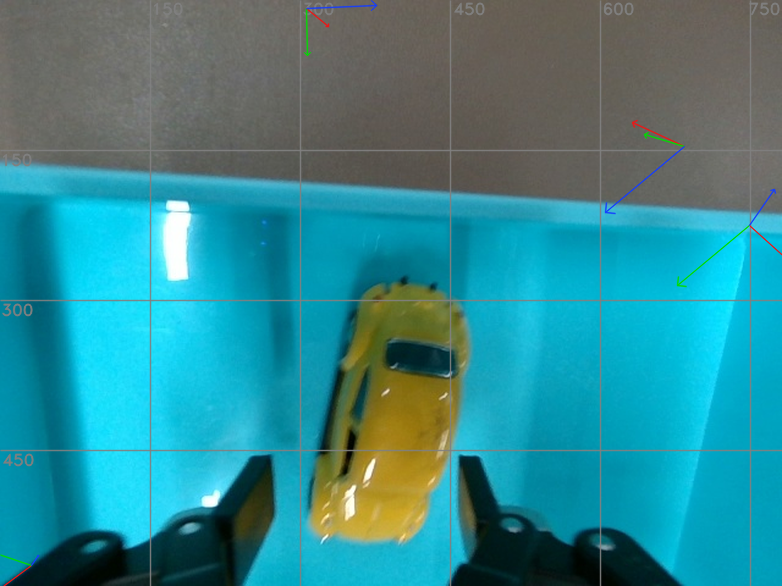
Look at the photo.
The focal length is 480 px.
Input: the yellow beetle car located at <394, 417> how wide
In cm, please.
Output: 4.3 cm.
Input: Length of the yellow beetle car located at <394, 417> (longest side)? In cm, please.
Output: 9.4 cm.
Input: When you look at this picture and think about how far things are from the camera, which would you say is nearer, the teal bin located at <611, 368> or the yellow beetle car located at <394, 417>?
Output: The yellow beetle car.
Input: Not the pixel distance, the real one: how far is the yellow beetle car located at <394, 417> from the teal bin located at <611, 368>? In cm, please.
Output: 11.5 cm.
